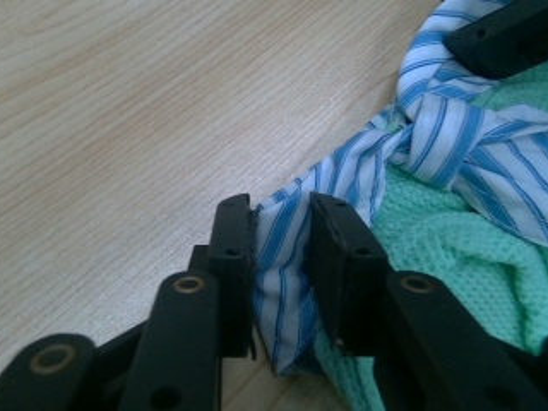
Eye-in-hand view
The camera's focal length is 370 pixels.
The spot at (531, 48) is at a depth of 104 mm.
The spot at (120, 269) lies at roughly 105 mm from the camera.
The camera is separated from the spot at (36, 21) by 124 mm.
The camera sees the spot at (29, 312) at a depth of 99 mm.
